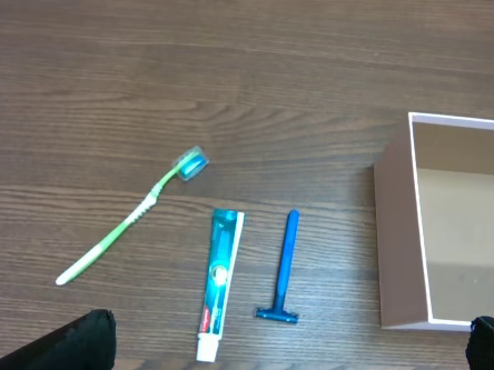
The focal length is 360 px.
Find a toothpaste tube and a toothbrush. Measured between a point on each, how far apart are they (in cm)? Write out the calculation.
Toothpaste tube: at (227, 228), depth ≈ 36.6 cm
Toothbrush: at (193, 161), depth ≈ 38.8 cm
Gap in the image plane ≈ 8.1 cm
Depth gap = 38.8 - 36.6 = 2.2 cm
Distance = sqrt(gap in the image plane^2 + depth gap^2) = sqrt(8.1^2 + 2.2^2) = 8.4 cm
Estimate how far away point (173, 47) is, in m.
0.46
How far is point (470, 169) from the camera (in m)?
0.43
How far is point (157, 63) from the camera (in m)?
0.45
